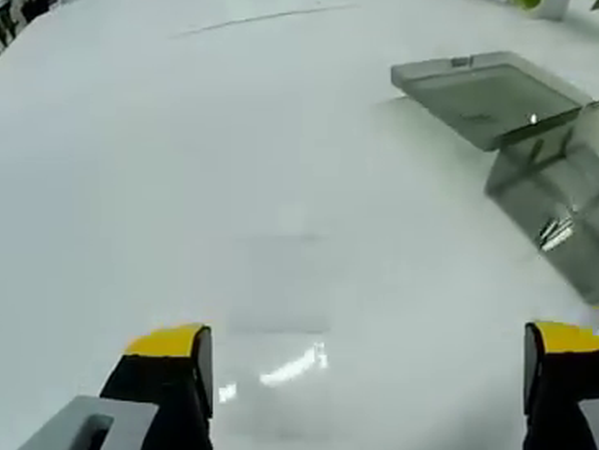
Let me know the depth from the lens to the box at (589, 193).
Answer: 19.5 cm
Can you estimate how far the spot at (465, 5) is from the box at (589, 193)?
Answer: 46.7 cm
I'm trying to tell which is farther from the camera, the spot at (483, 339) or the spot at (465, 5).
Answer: The spot at (465, 5)
